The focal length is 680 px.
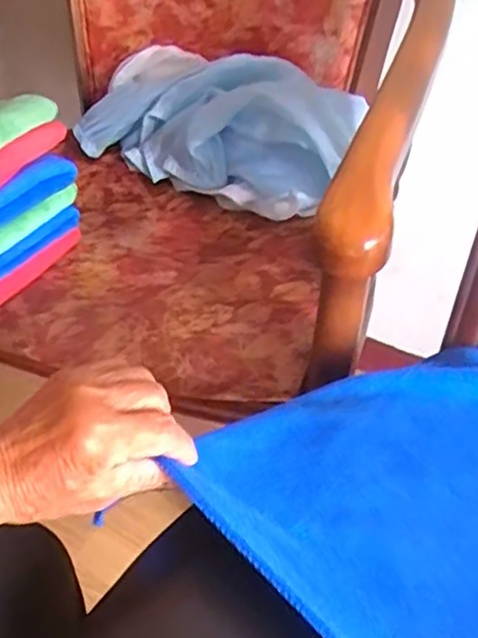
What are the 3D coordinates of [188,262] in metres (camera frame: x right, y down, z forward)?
(-0.059, -0.065, 0.800)

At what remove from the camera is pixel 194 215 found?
35.67 inches

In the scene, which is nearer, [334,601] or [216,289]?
[334,601]

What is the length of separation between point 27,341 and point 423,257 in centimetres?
68.6

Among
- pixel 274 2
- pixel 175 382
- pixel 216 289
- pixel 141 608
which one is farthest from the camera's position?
pixel 274 2

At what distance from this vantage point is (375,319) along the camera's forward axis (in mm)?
1170

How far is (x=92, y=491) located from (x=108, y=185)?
0.655 metres

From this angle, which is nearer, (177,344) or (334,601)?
(334,601)

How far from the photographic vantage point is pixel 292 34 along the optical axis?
0.901m

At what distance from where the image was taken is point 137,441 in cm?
36.1

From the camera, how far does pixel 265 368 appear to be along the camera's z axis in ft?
2.086

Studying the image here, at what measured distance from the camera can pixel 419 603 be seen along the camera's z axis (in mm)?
387

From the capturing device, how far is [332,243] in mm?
499

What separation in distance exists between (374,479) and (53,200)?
1.595 feet

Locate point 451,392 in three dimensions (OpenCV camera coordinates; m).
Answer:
(0.162, 0.056, 0.523)

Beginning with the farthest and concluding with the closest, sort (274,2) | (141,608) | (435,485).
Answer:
(274,2)
(435,485)
(141,608)

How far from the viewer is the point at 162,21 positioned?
3.112ft

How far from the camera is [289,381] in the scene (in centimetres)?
63.5

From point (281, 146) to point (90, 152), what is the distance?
310 millimetres

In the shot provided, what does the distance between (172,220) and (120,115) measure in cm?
17.0

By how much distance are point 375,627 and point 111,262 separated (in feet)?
1.784

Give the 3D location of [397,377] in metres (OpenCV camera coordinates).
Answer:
(0.124, 0.046, 0.540)
